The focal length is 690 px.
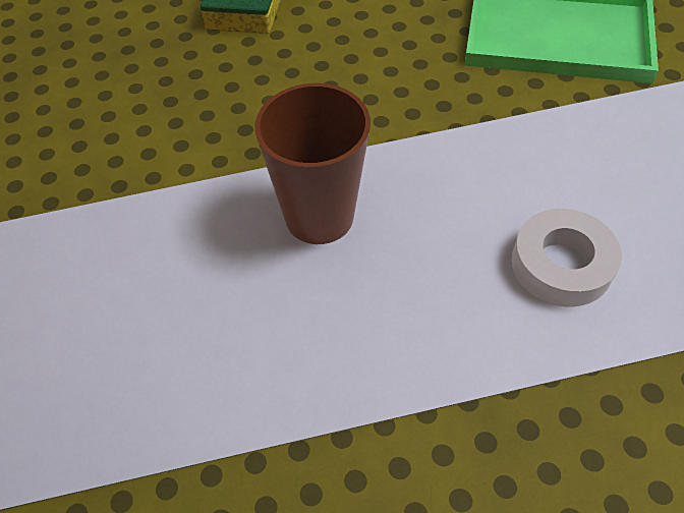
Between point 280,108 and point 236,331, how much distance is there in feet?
0.475

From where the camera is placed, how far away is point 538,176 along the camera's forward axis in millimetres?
508

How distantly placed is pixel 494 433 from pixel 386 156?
22.0 cm

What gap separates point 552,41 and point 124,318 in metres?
0.411

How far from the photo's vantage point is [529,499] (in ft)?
1.259

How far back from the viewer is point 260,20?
0.596 meters

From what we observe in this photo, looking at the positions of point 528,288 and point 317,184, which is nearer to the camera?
point 317,184

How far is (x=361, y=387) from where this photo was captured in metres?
0.419

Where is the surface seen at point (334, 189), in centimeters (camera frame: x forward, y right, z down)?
(42.2, -0.5, -4.1)

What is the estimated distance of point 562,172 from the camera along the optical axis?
1.672ft

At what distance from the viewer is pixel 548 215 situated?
0.465 metres

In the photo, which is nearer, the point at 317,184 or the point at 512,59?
the point at 317,184

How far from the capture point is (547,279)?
1.434ft

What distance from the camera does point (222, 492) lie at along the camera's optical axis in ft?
1.270

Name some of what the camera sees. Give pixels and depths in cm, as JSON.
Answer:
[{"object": "cup", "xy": [315, 138], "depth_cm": 46.5}]

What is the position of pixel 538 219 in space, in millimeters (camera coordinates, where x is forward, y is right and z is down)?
(463, 129, -24)

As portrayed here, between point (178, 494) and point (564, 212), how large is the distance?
0.985ft
